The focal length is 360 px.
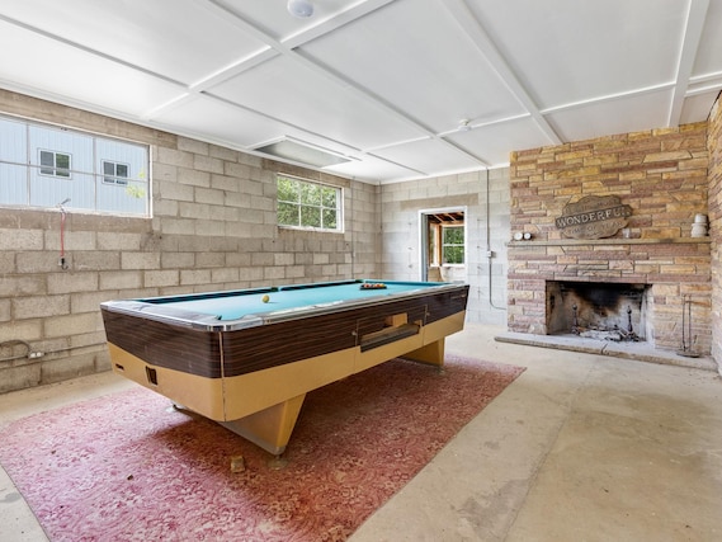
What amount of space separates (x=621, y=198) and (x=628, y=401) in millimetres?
2546

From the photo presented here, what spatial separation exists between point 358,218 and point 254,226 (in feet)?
7.26

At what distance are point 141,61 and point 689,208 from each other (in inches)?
208

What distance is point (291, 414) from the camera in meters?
1.97

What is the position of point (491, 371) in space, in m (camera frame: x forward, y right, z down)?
(3.39, 1.27, 0.97)

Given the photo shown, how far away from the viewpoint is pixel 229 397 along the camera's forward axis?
162 cm

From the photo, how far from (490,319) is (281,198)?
12.3 feet

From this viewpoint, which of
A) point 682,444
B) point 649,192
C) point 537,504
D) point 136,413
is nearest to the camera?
point 537,504

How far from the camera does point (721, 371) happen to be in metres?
3.12

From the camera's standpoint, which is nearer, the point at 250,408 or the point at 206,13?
the point at 250,408

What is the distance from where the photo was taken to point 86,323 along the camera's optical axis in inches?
136

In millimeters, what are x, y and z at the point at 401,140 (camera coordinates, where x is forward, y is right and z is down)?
(4275, 498, -1574)

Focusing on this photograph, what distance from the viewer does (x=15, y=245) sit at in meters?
3.08

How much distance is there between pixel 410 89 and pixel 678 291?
141 inches

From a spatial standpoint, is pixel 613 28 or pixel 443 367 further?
pixel 443 367

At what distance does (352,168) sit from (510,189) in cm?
241

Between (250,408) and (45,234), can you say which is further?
(45,234)

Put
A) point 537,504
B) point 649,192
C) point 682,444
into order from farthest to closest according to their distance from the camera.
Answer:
point 649,192 > point 682,444 > point 537,504

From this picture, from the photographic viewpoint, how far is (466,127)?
3.75 metres

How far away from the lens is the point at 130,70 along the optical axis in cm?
271

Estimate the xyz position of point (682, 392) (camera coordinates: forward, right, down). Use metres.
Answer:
(2.79, 2.62, 0.99)

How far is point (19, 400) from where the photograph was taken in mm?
2903

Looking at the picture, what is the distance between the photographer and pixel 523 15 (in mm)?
2052
